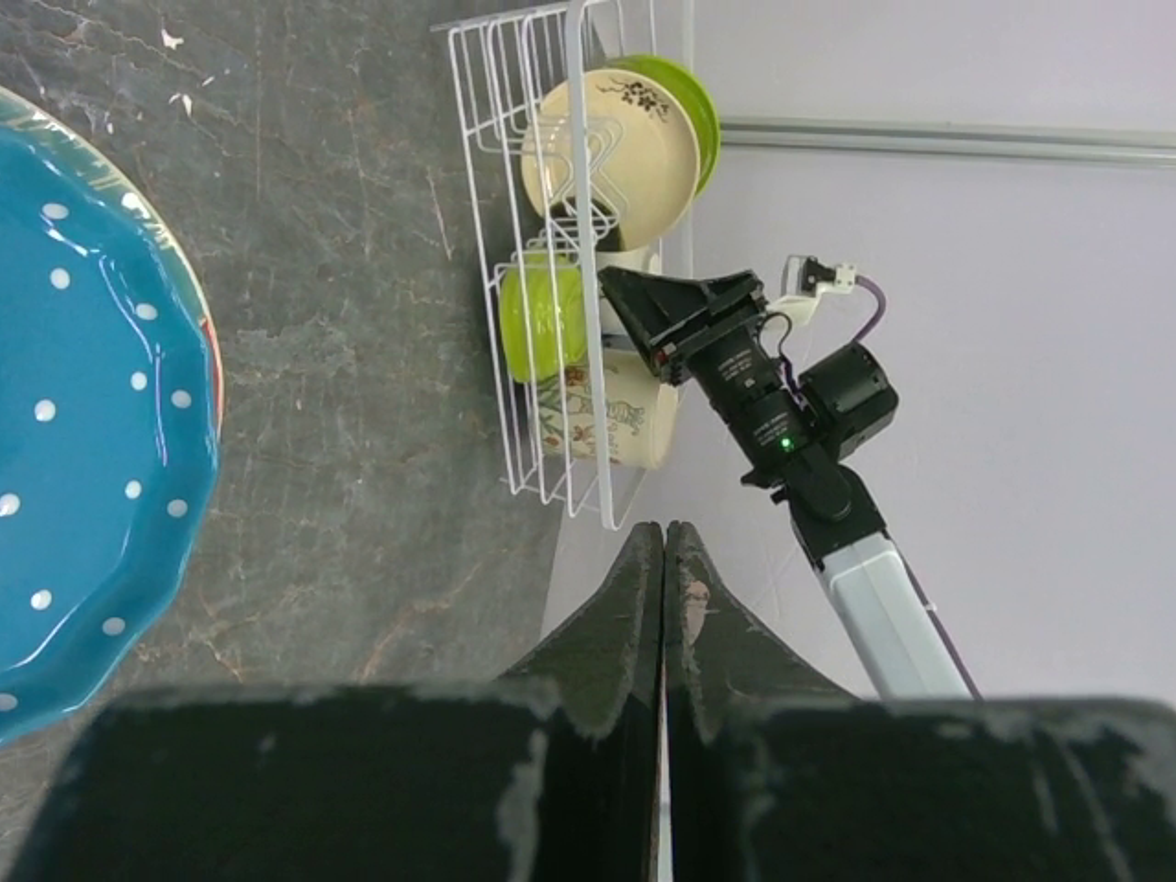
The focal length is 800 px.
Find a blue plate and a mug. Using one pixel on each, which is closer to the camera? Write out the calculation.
Blue plate: at (46, 359), depth ≈ 27.3 cm
Mug: at (642, 399), depth ≈ 67.7 cm
Comparison: 27.3 < 67.7
Closer: blue plate
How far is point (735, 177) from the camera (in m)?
0.98
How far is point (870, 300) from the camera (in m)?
0.92
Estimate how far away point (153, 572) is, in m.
0.31
